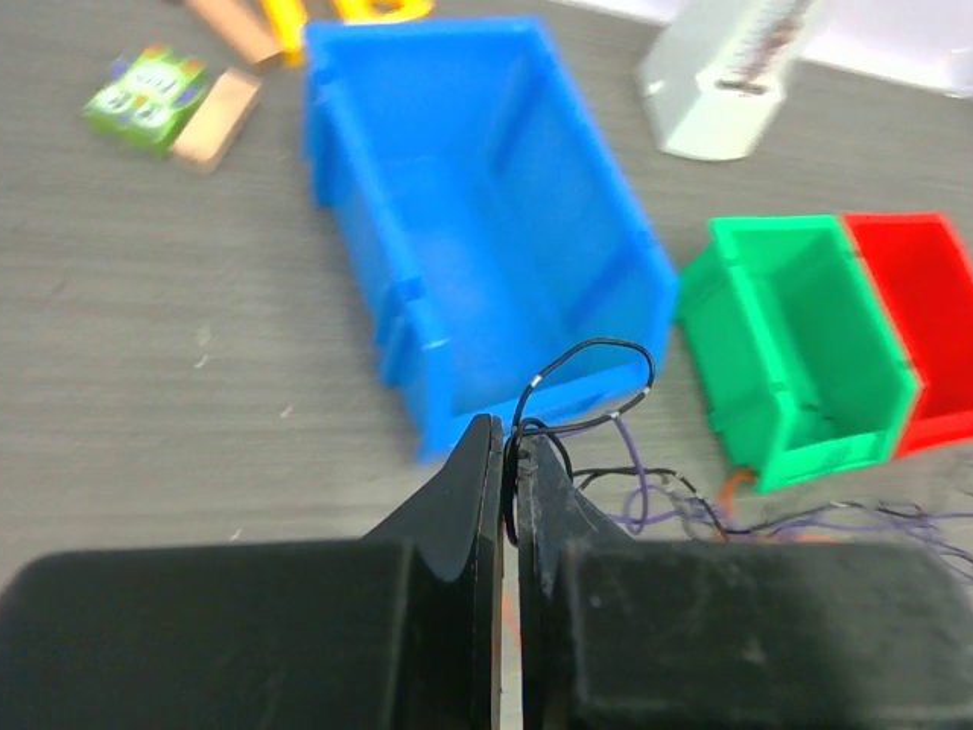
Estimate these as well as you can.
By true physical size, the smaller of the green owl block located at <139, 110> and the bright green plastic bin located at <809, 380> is the green owl block.
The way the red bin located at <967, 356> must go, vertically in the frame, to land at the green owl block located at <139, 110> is up.
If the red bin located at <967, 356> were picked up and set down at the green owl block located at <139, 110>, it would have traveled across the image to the left.
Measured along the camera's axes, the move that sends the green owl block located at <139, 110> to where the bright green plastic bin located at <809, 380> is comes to 46.4 centimetres to the right, 17.2 centimetres down and 10.7 centimetres forward.
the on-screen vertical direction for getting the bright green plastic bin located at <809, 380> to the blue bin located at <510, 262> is up
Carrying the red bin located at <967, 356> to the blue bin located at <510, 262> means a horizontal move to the left in the frame.
